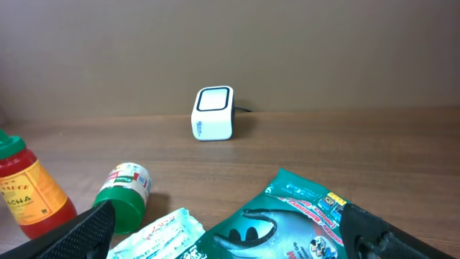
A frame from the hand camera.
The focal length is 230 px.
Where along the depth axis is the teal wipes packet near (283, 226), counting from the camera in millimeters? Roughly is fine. 264 millimetres
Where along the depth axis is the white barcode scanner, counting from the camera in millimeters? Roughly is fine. 502 millimetres
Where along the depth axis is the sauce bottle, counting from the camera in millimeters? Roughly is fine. 287 millimetres
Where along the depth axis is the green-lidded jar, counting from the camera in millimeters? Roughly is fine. 312 millimetres
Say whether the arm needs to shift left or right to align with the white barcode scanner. Left
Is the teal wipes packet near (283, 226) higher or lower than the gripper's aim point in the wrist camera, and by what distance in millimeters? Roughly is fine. Down by 140 millimetres
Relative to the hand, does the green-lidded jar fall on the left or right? Left
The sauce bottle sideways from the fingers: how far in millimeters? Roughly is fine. Left by 236 millimetres
